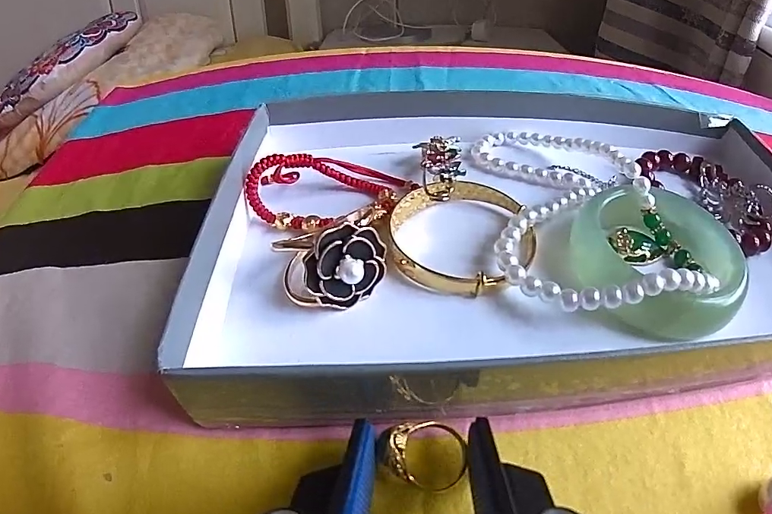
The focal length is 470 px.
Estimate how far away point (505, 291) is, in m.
0.170
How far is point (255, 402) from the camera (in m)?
0.121
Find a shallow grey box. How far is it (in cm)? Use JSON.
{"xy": [227, 394], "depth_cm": 11.8}
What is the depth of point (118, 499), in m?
0.117
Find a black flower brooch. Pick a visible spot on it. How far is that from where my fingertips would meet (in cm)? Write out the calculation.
Where the fingertips would meet: at (421, 441), depth ≈ 13.1 cm
Black flower brooch: at (346, 263), depth ≈ 15.0 cm
Forward = object depth - fingertip depth = 15.0 - 13.1 = 1.9 cm
Right of the fingertips ≈ -2.4 cm
Down from the fingertips ≈ -5.3 cm
Distance = sqrt(forward^2 + right^2 + down^2) = sqrt(1.9^2 + (-2.4)^2 + (-5.3)^2) = 6.1 cm
